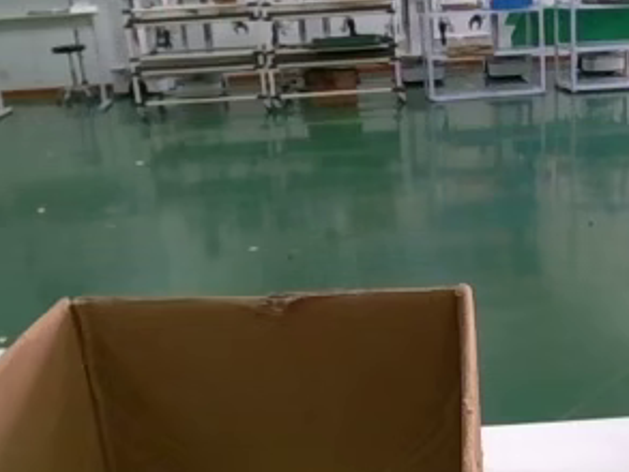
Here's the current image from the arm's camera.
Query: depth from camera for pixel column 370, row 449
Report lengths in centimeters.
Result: 46.1
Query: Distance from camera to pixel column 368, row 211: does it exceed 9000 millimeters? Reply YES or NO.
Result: NO
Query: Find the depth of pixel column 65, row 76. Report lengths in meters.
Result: 6.214
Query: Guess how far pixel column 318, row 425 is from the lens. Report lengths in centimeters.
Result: 46.2
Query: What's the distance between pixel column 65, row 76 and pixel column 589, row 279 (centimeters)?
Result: 447.7
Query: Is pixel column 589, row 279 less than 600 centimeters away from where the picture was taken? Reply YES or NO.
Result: YES
